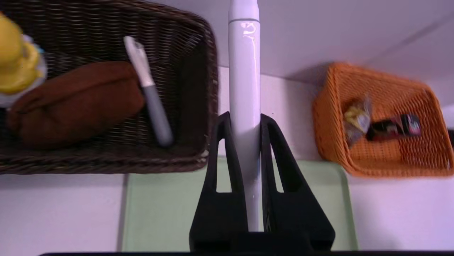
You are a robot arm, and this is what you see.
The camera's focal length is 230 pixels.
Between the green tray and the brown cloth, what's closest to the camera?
Going with the brown cloth.

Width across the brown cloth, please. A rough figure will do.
Around 7 centimeters across.

